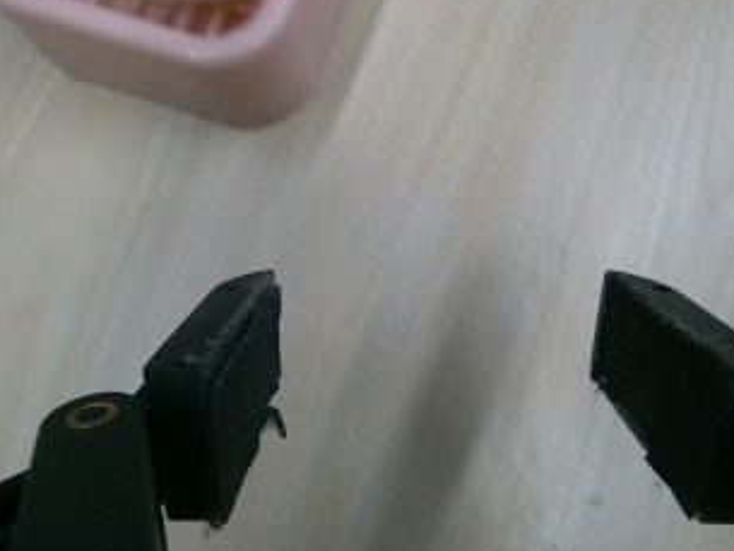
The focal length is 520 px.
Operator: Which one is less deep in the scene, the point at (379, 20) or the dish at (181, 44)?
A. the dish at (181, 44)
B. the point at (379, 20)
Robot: A. the dish at (181, 44)
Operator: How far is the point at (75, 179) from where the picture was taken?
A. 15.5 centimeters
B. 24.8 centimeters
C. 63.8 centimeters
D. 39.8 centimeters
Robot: A. 15.5 centimeters
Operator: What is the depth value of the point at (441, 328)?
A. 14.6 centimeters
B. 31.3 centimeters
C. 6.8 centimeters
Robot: A. 14.6 centimeters
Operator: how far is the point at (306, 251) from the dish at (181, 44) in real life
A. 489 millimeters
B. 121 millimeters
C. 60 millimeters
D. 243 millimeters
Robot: C. 60 millimeters
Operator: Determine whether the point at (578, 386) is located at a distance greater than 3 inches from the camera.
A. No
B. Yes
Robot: B. Yes
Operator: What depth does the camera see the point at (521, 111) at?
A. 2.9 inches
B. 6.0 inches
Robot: B. 6.0 inches
